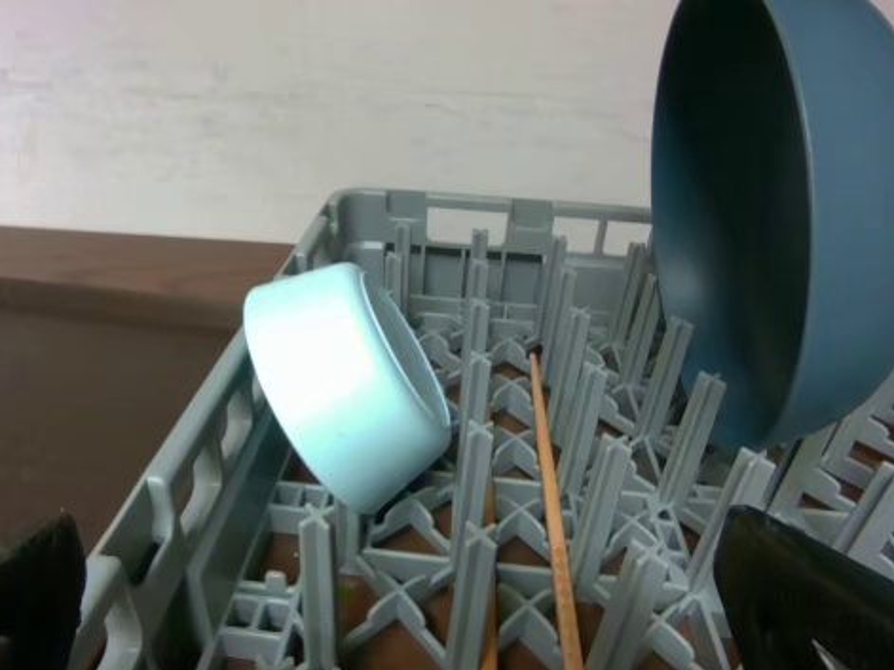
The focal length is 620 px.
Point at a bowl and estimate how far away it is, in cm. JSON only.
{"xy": [353, 388], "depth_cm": 23.8}
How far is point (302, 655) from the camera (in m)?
0.245
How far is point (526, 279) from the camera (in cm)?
48.6
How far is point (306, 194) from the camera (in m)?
0.601
